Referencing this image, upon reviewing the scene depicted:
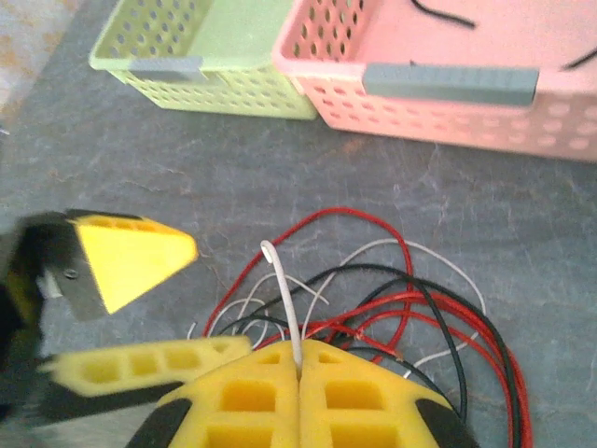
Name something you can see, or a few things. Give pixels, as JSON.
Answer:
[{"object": "single white cable", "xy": [284, 300]}, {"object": "pink basket", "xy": [437, 103]}]

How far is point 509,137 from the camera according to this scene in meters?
0.211

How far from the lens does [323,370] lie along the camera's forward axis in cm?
7.4

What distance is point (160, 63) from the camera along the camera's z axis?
27.5 centimetres

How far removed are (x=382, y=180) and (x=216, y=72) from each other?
0.453ft

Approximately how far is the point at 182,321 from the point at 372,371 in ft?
0.805

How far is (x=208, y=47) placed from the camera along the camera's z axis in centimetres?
39.3

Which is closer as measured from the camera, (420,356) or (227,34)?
(420,356)

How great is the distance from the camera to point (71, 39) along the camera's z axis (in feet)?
1.800

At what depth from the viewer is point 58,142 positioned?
1.507 ft

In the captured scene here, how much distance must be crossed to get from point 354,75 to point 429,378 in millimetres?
173

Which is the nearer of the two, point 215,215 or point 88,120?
point 215,215

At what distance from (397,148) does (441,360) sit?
0.472ft

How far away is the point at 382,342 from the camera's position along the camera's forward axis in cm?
22.2

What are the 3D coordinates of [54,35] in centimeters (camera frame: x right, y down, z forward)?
(-42.7, -32.1, 62.3)

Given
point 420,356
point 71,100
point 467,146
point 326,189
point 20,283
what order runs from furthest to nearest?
point 71,100 → point 326,189 → point 467,146 → point 420,356 → point 20,283

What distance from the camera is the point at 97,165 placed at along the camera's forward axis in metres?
0.407

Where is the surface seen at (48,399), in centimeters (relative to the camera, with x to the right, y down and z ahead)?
(-6.4, 4.5, 9.2)
